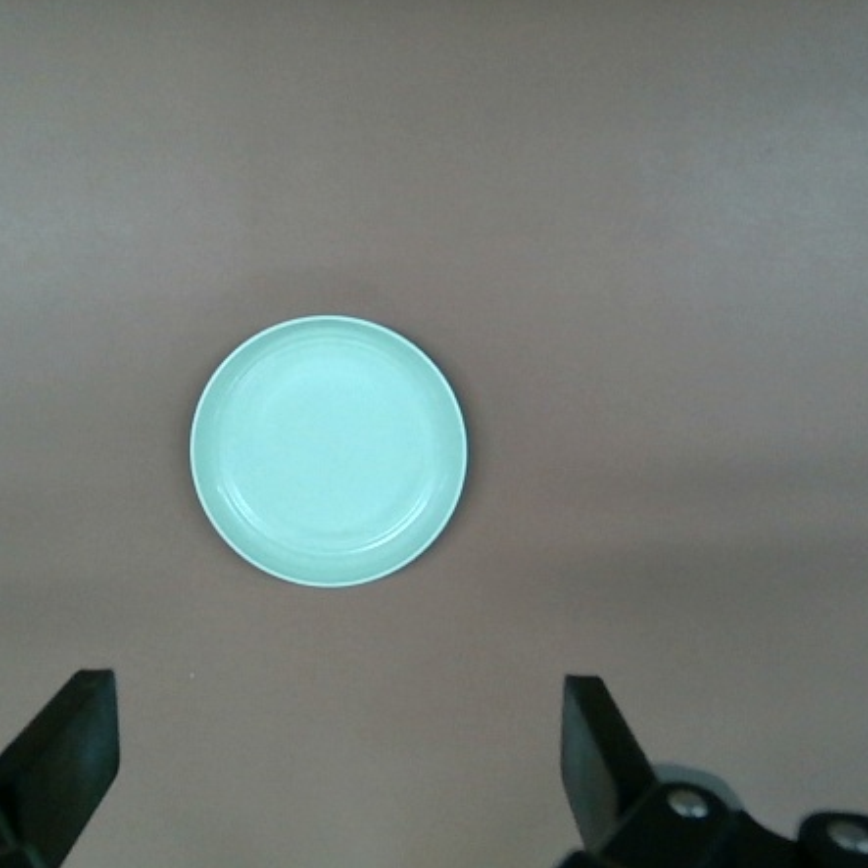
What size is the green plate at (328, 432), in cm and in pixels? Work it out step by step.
Physical size ≈ 19.8 cm
Edges: (191, 451), (465, 451)
Size in the image = 465 - 191 = 274 px
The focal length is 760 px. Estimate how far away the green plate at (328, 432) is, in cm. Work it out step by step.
Distance from the camera = focal length · physical size / size in the image = 760 · 19.8 / 274 = 54.9 cm
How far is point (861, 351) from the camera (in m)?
0.559
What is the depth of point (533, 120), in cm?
53.6
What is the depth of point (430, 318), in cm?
55.6
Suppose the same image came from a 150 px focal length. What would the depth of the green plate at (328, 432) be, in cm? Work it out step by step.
Distance from the camera = focal length · physical size / size in the image = 150 · 19.8 / 274 = 10.8 cm
